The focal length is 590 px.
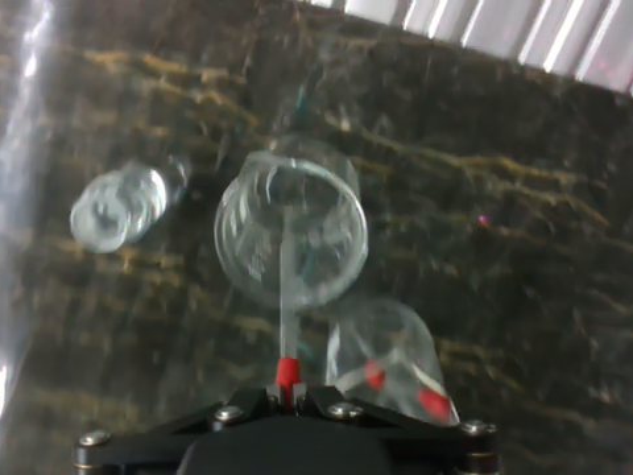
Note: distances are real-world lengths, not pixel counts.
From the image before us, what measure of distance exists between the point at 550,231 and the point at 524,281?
0.135 feet

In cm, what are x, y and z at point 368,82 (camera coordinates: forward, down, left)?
(39.7, -10.3, -3.5)

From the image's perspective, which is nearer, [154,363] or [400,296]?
[400,296]

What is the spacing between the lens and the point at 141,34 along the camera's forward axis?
39.2 cm

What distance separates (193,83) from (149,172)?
71 mm

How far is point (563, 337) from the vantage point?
17.86 inches

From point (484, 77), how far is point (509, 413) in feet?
0.860

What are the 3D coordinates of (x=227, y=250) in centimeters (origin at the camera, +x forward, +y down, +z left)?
(33.4, 0.7, 5.0)

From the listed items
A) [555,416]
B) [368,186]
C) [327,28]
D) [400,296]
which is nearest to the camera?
[327,28]

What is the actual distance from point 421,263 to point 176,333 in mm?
199

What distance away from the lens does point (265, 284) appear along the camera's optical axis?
0.355 meters

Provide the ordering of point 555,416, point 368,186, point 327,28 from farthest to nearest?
point 555,416 → point 368,186 → point 327,28

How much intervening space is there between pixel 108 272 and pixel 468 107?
11.38 inches

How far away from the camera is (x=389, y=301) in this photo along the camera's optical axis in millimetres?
450

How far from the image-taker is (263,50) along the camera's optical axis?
1.288ft

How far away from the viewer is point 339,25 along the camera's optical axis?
0.386 meters

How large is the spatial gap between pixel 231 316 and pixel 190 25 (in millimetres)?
214

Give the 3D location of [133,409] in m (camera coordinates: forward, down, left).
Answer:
(0.497, 0.144, 0.153)

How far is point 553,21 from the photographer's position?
1.254 feet

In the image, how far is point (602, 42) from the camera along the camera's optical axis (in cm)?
38.5

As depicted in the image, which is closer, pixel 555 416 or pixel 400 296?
pixel 400 296

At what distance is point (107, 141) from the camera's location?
41.8cm
